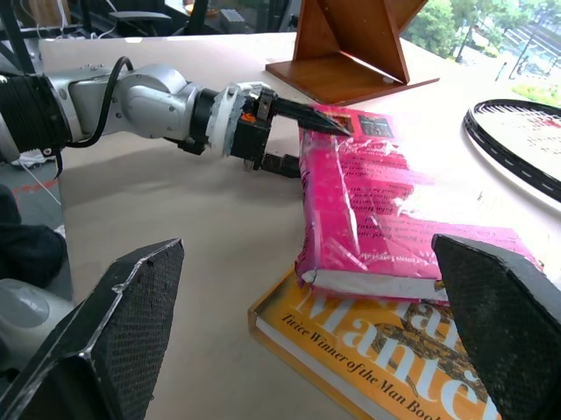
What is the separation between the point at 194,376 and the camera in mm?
209

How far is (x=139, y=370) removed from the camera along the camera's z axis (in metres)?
0.071

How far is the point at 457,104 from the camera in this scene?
1.923 feet

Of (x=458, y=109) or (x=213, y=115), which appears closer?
(x=213, y=115)

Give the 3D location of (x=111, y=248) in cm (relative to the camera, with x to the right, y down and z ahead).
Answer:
(-13.3, 2.9, 27.4)

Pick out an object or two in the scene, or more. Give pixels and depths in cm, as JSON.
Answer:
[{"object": "pink book", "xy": [377, 214], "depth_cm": 25.6}, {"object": "wooden bookshelf", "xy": [351, 45], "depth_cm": 62.4}, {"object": "yellow book", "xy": [368, 336], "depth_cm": 21.7}, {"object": "table", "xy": [211, 237], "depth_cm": 29.6}, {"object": "racket", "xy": [517, 144], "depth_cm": 47.7}]

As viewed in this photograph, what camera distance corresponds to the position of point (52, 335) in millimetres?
61

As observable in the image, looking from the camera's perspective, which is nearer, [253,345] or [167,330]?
[167,330]

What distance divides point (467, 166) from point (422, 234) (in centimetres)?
24.5

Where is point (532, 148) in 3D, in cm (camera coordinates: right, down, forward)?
(35.3, -9.0, 47.5)

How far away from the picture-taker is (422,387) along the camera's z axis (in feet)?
0.638

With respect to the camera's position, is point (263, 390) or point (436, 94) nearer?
point (263, 390)

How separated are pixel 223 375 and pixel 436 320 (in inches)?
5.60

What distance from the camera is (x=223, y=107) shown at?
0.965 feet

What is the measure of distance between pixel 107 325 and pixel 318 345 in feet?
0.564

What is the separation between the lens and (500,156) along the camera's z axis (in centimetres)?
42.5

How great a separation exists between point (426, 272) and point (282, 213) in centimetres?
14.5

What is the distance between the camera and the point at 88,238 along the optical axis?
10.95 inches
